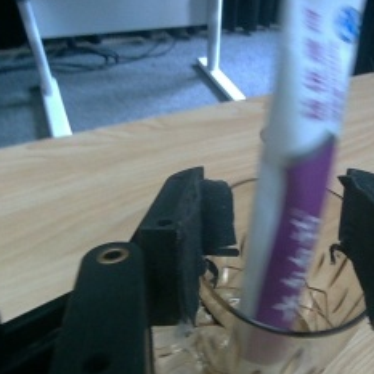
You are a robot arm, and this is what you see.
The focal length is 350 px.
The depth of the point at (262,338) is 4.8in.
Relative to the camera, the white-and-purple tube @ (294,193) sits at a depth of 4.4in.
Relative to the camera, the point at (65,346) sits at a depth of 2.1in.
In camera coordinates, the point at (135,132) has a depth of 14.2in.
